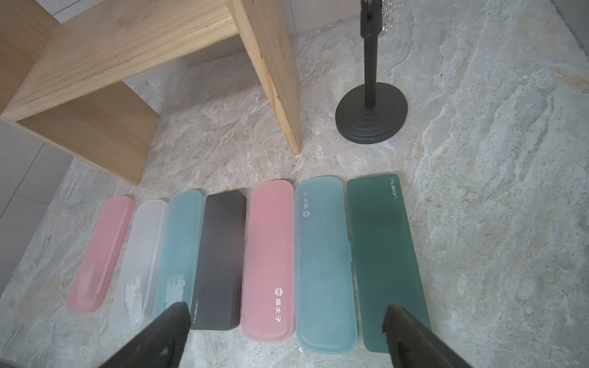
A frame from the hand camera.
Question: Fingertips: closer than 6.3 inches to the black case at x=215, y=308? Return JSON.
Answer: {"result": false}

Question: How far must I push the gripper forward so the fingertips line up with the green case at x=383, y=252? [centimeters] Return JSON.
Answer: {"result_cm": 13.9}

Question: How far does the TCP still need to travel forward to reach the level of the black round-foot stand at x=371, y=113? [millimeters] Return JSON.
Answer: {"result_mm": 293}

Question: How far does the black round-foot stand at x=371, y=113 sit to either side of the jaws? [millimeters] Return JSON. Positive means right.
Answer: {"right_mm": 136}

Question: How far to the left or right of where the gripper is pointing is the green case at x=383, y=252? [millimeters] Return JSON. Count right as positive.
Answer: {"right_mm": 120}

